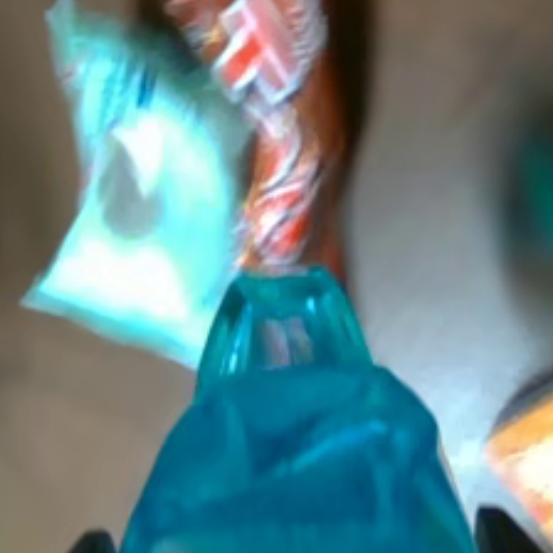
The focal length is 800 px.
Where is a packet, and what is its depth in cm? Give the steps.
Location: (141, 270)
Opposite edges: (125, 338), (151, 38)
Apparent span = √((151 − 125)² + (338 − 38)²) = 301 px
Real span ≈ 10.9 cm
Distance from the camera = focal length × real span / apparent span = 800 × 10.9 / 301 = 29.0 cm
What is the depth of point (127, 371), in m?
0.341
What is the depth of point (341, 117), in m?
0.267
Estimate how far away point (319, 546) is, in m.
0.077
